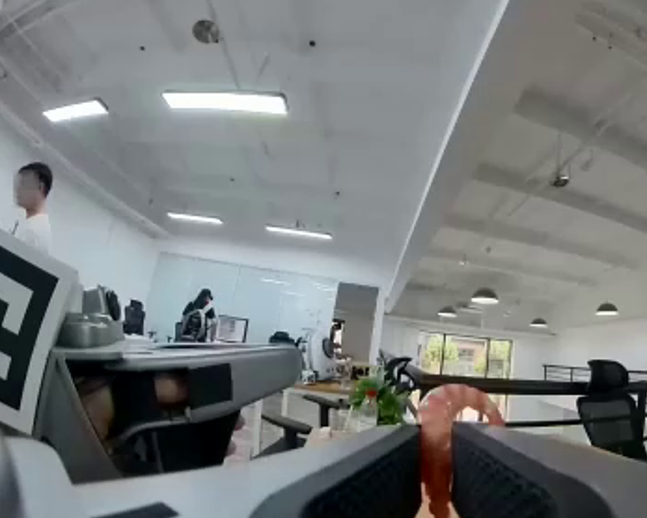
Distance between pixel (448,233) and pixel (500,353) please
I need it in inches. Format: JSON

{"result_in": 149.1}

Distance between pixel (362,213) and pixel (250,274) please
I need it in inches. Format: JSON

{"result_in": 106.9}

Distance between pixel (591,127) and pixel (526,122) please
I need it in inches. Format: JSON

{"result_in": 29.3}

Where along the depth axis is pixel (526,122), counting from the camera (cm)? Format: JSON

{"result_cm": 244.2}

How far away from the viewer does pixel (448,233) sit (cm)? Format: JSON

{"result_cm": 519.0}

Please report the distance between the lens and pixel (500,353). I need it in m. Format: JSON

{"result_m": 6.079}

